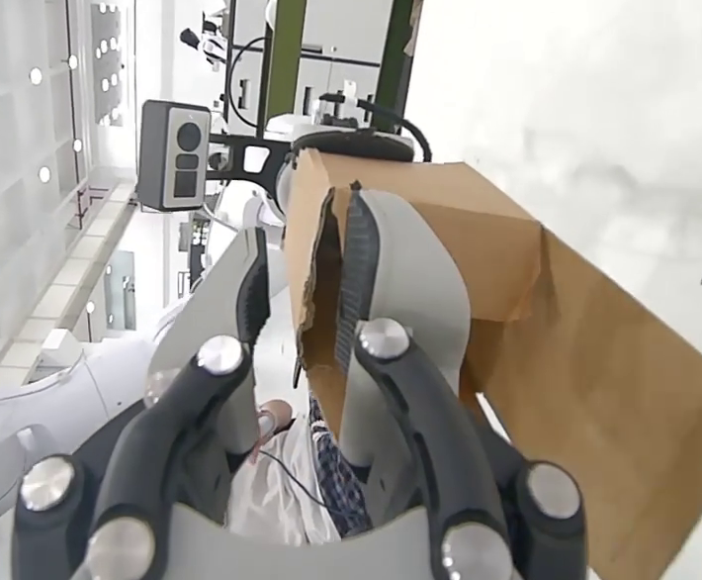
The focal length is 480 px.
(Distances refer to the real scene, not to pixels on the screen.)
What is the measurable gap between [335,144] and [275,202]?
15.1cm

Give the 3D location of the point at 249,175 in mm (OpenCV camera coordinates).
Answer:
(-74, -82, 332)

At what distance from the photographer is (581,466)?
151 millimetres

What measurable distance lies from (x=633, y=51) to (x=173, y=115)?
285 millimetres

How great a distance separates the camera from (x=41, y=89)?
202.18 inches

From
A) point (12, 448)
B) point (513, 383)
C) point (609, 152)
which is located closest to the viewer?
point (513, 383)

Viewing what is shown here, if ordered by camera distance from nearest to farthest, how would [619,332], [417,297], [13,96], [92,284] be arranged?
[417,297] → [619,332] → [13,96] → [92,284]

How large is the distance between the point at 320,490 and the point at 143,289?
5.787m

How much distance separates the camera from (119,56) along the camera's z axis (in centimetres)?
569.6

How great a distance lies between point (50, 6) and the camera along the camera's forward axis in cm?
505.2

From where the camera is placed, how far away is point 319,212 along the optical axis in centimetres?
16.9

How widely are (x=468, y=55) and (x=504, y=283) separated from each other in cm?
38.4

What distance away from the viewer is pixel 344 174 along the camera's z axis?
0.572ft

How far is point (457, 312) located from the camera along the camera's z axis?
4.06 inches

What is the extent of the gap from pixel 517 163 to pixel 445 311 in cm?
33.9

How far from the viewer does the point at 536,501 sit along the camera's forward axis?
72 millimetres

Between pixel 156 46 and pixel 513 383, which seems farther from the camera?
pixel 156 46

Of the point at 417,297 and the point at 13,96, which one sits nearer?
the point at 417,297

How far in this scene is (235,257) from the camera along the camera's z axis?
0.358ft

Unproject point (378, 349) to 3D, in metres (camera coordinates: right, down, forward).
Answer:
(0.005, 0.011, 0.090)

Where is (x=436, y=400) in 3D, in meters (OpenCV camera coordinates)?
(0.014, 0.018, 0.080)

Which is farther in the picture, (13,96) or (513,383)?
(13,96)
